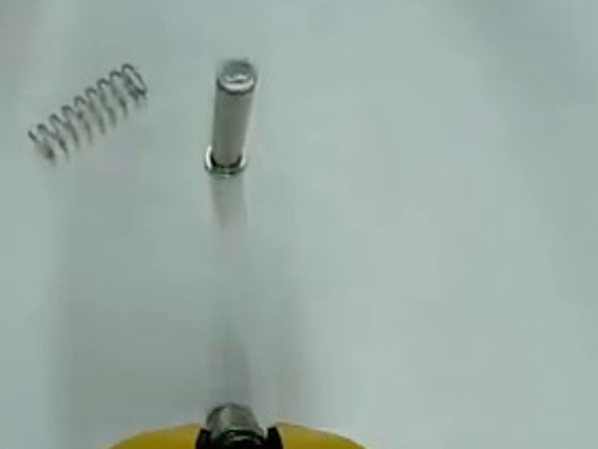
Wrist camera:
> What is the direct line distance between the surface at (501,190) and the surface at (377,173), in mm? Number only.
66
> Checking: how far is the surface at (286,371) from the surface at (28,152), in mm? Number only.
134
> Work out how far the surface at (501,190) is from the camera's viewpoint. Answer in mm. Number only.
201
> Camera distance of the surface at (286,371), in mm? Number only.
155
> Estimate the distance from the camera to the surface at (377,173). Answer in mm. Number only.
188
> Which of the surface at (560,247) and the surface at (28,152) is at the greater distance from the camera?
surface at (560,247)
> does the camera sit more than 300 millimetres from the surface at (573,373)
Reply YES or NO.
NO
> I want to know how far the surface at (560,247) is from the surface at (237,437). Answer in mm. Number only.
179
